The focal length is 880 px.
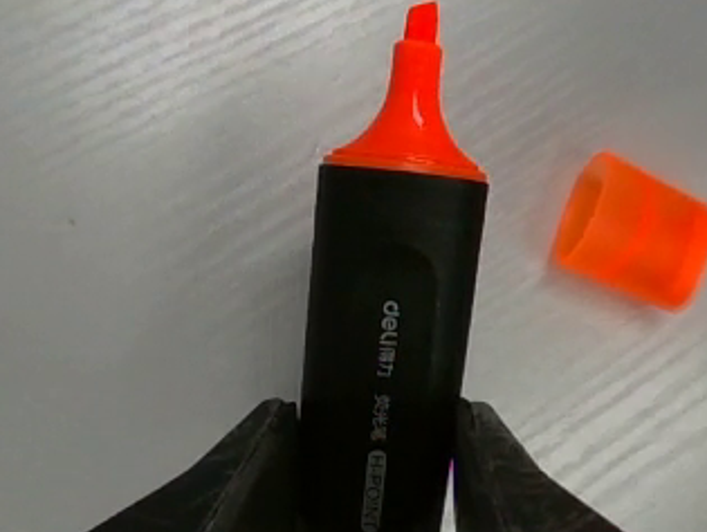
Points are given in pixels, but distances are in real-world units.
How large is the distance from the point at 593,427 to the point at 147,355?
9.9 centimetres

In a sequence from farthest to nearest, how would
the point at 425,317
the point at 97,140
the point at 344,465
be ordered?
the point at 97,140 > the point at 425,317 > the point at 344,465

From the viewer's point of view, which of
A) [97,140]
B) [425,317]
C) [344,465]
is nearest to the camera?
[344,465]

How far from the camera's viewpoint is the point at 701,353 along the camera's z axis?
0.661 feet

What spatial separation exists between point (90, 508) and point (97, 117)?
76mm

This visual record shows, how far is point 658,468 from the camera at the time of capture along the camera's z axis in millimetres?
198

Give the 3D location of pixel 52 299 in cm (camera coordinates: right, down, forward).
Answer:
(-5.8, 0.7, 17.2)

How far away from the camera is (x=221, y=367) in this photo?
0.585 ft

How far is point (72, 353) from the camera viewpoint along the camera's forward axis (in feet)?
0.566

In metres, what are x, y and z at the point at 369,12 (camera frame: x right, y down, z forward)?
(0.004, -0.053, 0.189)

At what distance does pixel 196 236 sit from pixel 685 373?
0.379ft

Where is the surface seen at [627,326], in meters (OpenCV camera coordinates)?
(0.063, 0.014, 0.198)

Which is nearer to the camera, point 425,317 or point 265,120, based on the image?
point 425,317

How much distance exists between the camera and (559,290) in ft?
0.639

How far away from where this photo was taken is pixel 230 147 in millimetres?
181

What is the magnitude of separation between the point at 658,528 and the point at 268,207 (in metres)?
0.116

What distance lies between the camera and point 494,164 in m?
0.193

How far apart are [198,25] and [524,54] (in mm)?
70

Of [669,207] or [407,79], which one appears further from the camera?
[669,207]

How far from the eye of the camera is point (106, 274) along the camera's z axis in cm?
17.5

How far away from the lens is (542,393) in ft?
0.632

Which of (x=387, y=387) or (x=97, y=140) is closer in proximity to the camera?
(x=387, y=387)

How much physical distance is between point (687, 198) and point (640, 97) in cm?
2.7
